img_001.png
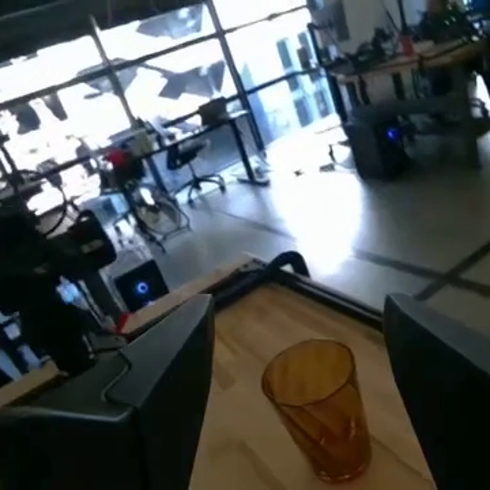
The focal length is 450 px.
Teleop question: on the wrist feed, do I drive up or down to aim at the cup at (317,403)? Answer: down
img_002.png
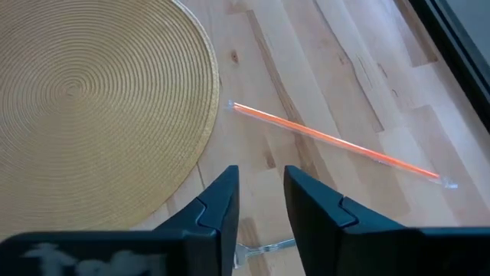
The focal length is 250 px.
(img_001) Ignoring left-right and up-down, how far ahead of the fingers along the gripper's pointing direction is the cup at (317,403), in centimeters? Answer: 20.4
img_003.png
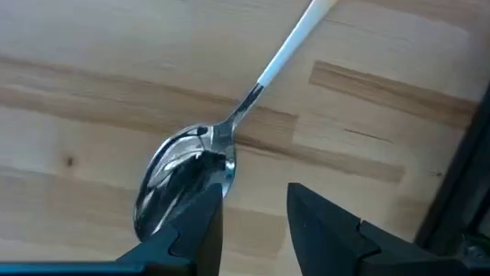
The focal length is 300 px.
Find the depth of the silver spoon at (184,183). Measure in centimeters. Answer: 14.9
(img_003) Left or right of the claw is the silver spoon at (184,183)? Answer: left
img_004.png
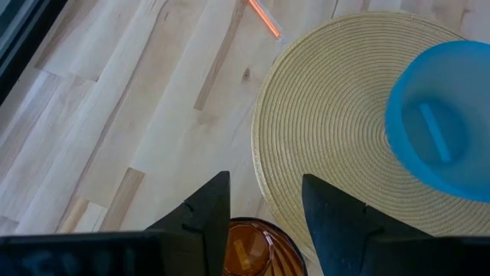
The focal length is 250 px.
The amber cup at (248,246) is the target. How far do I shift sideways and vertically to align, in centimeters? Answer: left 0.8 / down 14.9
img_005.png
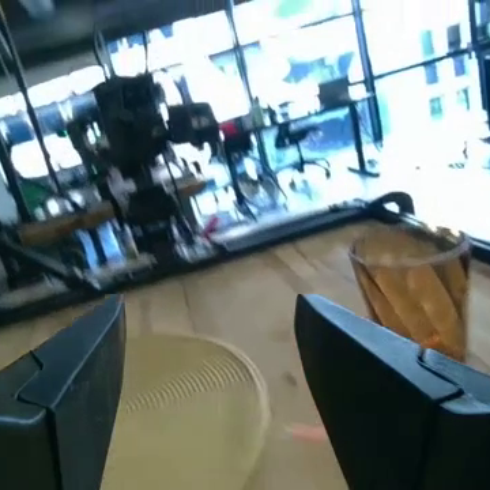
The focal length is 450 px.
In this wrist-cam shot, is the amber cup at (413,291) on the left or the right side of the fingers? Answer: right
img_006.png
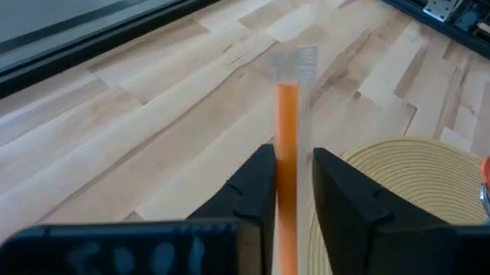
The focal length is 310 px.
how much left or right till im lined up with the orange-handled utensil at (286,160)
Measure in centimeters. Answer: left 0.5
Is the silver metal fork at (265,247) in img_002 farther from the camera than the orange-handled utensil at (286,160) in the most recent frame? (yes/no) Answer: Yes.
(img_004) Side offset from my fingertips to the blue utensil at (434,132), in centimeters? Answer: right 22.6
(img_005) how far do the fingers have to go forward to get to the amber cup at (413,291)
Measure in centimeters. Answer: 19.9
